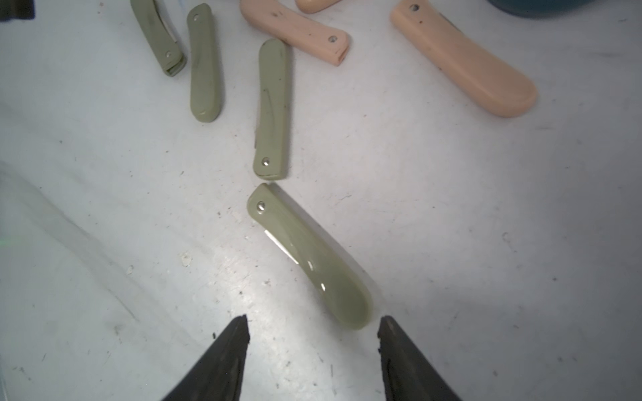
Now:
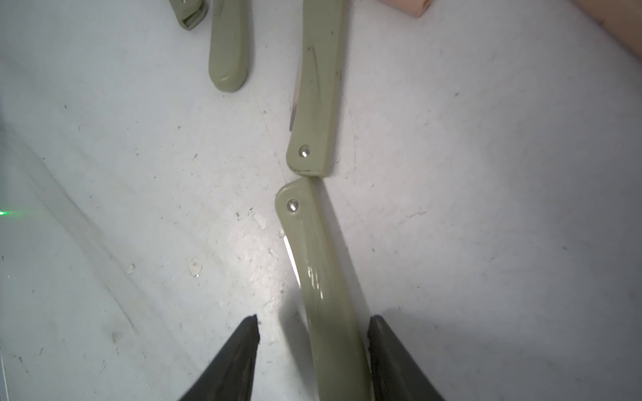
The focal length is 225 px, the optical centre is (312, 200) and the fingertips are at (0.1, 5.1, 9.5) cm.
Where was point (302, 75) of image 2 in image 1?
[261, 108]
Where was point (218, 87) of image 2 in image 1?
[198, 119]
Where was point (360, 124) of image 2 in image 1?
[304, 139]
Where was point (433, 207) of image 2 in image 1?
[356, 191]
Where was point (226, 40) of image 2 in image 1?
[203, 84]
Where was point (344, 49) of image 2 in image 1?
[290, 88]
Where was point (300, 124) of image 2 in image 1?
[261, 142]
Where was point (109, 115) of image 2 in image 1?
[103, 146]
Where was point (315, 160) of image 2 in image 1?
[274, 167]
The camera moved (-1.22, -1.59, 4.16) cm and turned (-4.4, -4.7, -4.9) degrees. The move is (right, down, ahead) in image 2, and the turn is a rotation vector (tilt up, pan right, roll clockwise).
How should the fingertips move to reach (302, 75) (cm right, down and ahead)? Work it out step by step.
Match in image 1: (261, 108)
Lens distortion: small, but non-square pixels can throw off triangulation
Depth ≈ 11.2 cm
Right of the camera ≈ -0.5 cm
Down from the camera ≈ -5.8 cm
Offset = (right, down, depth) - fingertips = (-0.5, -5.8, 11.2) - (0.1, 5.1, 9.5) = (-0.6, -10.9, 1.7) cm
Between the fingers? no
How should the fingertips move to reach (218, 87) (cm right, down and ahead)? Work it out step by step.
Match in image 1: (198, 119)
Lens distortion: small
With the camera's turn undone = (198, 119) rotated by (4.4, 4.7, 4.9) degrees = (225, 94)
Parallax in x = 225 - 218 = 7 px, too small to triangulate
Depth ≈ 12.9 cm
Right of the camera ≈ -5.4 cm
Down from the camera ≈ -6.1 cm
Offset = (right, down, depth) - fingertips = (-5.4, -6.1, 12.9) - (0.1, 5.1, 9.5) = (-5.5, -11.2, 3.4) cm
Between the fingers? no
